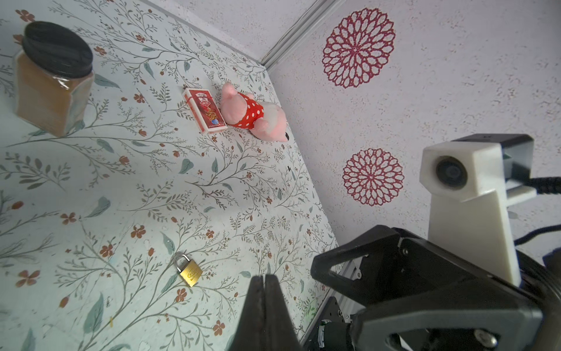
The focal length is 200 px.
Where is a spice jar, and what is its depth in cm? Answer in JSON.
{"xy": [53, 72], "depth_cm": 16.8}
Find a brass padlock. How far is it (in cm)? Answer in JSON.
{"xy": [191, 272], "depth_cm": 27.1}
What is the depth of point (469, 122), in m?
0.475
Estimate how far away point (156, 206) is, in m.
0.279
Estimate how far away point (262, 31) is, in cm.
65.7
